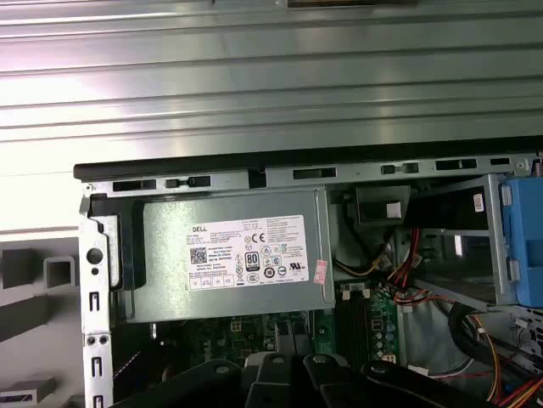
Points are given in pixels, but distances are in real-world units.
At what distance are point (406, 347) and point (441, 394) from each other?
31.6cm

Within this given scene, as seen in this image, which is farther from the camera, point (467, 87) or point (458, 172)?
point (467, 87)

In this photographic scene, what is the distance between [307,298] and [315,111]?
9.46 inches

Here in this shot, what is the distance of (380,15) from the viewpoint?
0.392 m

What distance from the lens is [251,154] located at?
20.9 centimetres

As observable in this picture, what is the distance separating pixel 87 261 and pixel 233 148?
0.217 metres

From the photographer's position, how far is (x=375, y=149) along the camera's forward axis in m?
0.212

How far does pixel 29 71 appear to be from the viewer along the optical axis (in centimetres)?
37.9

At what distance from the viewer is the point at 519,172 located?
0.707 ft

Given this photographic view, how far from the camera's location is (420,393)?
8.9 centimetres

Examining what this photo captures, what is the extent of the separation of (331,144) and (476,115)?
17.6cm

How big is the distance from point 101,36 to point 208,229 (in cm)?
31.2

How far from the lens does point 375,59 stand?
38.9 cm

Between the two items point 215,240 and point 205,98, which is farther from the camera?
point 205,98

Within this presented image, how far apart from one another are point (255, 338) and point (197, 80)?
0.292 meters

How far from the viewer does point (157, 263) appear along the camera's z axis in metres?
0.213

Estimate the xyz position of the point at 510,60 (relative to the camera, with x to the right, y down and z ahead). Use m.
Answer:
(0.283, -0.175, 0.394)

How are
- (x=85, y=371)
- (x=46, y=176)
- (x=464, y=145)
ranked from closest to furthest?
1. (x=85, y=371)
2. (x=464, y=145)
3. (x=46, y=176)

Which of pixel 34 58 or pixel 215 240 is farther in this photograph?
pixel 34 58

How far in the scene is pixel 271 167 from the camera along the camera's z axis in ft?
0.685

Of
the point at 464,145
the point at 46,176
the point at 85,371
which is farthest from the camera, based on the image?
the point at 46,176

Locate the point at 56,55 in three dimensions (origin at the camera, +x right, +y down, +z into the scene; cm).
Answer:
(-24.7, -17.5, 38.1)

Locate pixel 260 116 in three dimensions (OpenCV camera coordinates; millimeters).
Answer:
(-12, -105, 383)
